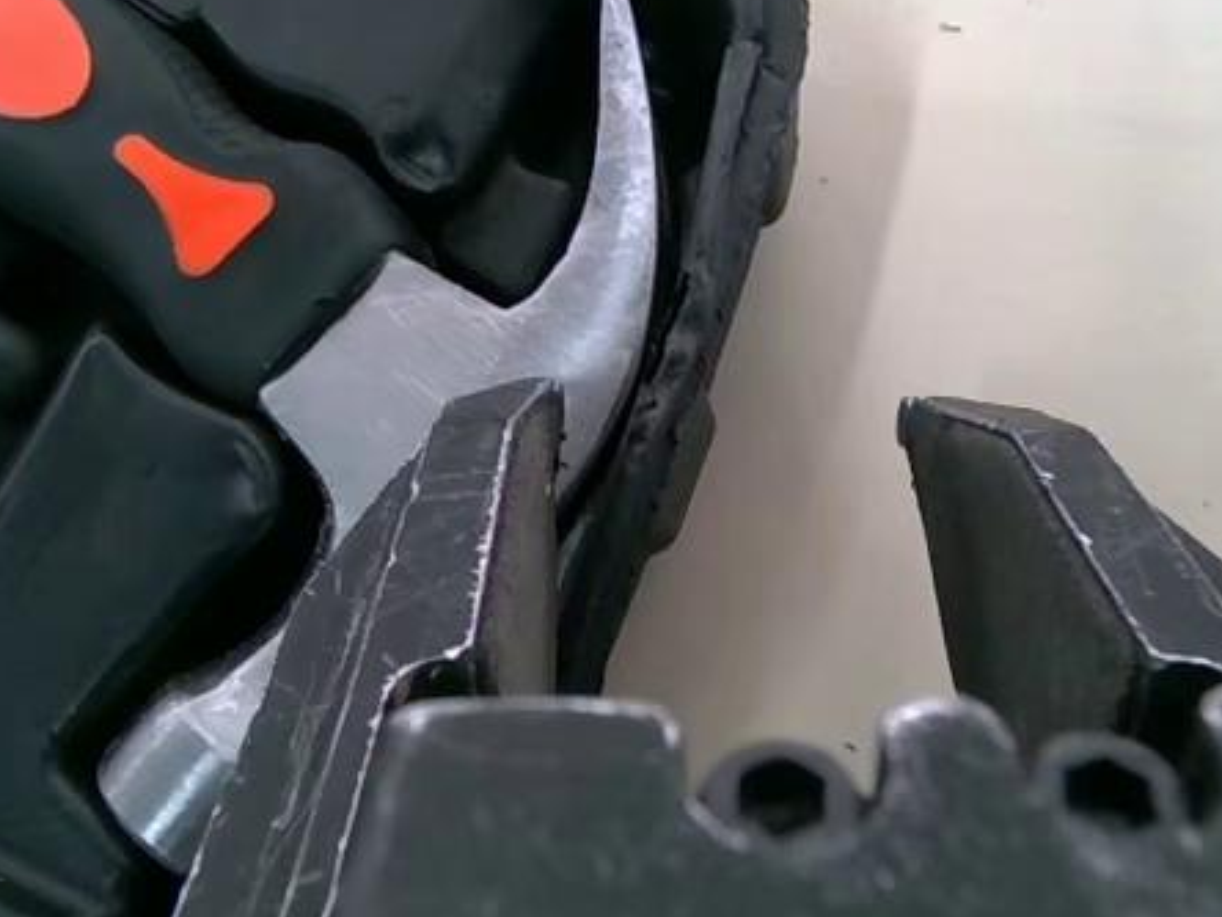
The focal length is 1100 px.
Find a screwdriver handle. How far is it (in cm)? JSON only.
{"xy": [83, 122], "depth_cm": 13.2}
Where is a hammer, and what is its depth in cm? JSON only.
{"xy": [268, 260], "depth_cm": 12.5}
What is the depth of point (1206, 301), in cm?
13.2
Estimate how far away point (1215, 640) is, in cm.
6.4
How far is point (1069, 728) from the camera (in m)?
0.069
